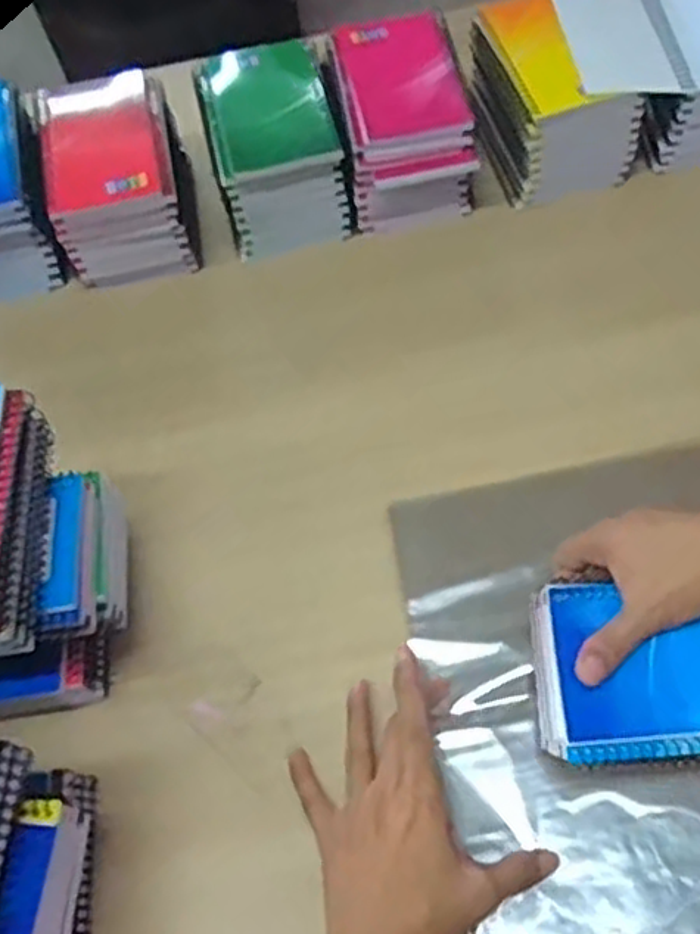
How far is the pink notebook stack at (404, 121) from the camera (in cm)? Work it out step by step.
Endpoints: (386, 18), (421, 225)
Actual size ≈ 16.7 cm
Size in pixels = √((421 - 386)² + (225 - 18)²) = 210 px
Focal length ≈ 900 px
Distance from the camera = focal length · actual size / size in pixels = 900 · 16.7 / 210 = 71.6 cm
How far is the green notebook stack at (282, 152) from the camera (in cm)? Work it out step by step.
Endpoints: (251, 47), (297, 249)
Actual size ≈ 16.5 cm
Size in pixels = √((297 - 251)² + (249 - 47)²) = 207 px
Distance from the camera = focal length · actual size / size in pixels = 900 · 16.5 / 207 = 71.7 cm
